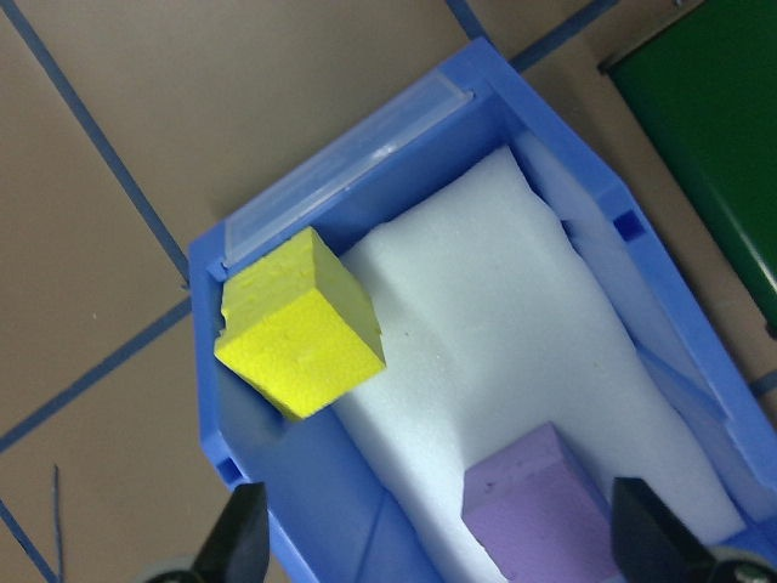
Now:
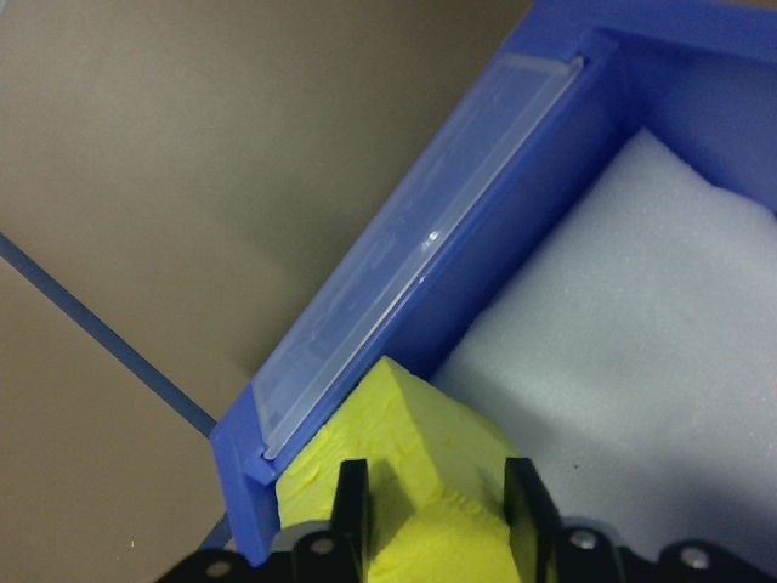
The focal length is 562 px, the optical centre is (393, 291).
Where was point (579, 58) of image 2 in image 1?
[471, 92]
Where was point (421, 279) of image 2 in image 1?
[347, 188]
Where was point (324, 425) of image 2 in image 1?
[264, 256]
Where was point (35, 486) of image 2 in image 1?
[29, 257]
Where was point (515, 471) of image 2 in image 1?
on the gripper
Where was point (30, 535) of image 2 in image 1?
[15, 291]
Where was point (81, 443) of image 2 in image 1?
[75, 236]
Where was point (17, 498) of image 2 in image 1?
[12, 262]
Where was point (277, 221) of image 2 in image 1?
[264, 123]
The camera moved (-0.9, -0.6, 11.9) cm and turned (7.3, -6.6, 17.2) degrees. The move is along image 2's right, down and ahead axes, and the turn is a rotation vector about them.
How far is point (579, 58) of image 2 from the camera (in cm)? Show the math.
In image 1: (471, 92)
Lens distortion: small
Without the rotation = (471, 92) rotated by (-7.3, 6.6, -17.2) degrees = (482, 143)
Disparity in x = 482 - 579 = -97 px
Pixels from centre = 482 - 393 = 89 px
Depth = (focal length × move right - pixels from centre × move ahead) / disparity = (562 × (-0.9) - 89 × 11.9) / (-97) = (-505.8 - 1059.1) / (-97) = -1564.9 / (-97) = 16.1 cm
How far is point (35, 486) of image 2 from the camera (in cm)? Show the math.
In image 1: (29, 257)
Lens distortion: small
Without the rotation = (29, 257) rotated by (-7.3, 6.6, -17.2) degrees = (127, 422)
Disparity in x = 127 - 35 = 92 px
Pixels from centre = 127 - 393 = -266 px
Depth = (focal length × move right - pixels from centre × move ahead) / disparity = (562 × (-0.9) - (-266) × 11.9) / 92 = (-505.8 - (-3165.4)) / 92 = 2659.6 / 92 = 28.9 cm
